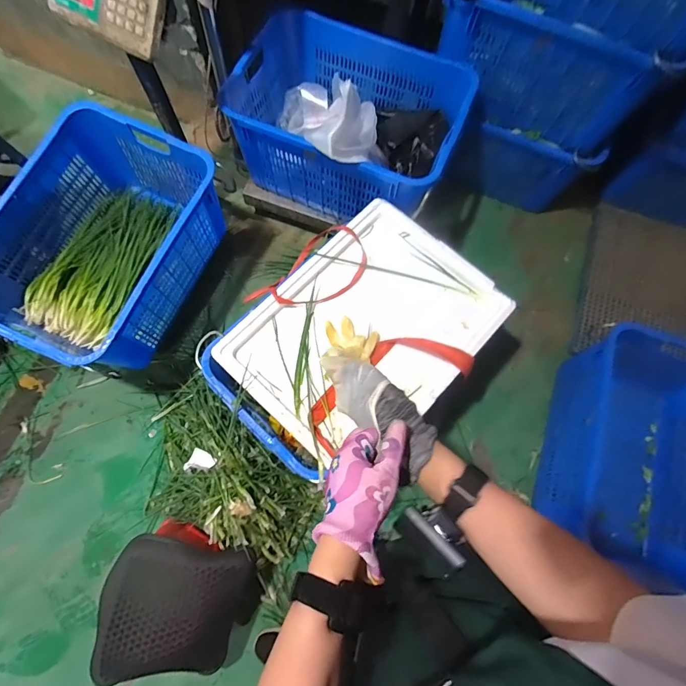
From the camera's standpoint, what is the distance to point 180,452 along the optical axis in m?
1.103

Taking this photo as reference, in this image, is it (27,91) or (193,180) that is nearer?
(193,180)

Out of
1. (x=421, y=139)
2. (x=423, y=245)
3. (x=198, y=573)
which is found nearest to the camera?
(x=198, y=573)

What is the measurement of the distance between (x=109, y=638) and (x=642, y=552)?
55.02 inches

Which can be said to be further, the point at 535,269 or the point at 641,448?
the point at 535,269

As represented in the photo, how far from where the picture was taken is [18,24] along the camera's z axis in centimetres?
136.2

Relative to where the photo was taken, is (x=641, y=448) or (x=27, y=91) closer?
(x=641, y=448)

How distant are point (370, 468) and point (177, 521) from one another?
89.4 centimetres

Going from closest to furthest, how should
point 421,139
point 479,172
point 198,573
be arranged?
1. point 198,573
2. point 421,139
3. point 479,172

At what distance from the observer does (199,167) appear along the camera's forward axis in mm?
1020

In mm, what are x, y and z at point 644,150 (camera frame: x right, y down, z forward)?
(958, -609, 1275)

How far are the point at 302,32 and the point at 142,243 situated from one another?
774 millimetres

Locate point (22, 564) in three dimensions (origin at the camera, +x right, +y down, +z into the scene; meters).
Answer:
(-0.882, 0.611, 1.028)

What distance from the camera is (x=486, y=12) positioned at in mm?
995

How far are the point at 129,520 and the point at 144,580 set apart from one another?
0.278m

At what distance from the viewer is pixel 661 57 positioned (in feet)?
3.053

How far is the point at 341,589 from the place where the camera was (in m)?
0.304

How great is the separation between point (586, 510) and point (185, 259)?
1.257 metres

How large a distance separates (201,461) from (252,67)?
109.2 cm

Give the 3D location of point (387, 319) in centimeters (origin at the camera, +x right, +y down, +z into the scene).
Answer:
(10.9, -5.4, 96.3)

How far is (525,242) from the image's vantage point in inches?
56.72

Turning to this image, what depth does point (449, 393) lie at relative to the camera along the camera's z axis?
119.6 centimetres

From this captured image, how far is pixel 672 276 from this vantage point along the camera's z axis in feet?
4.465
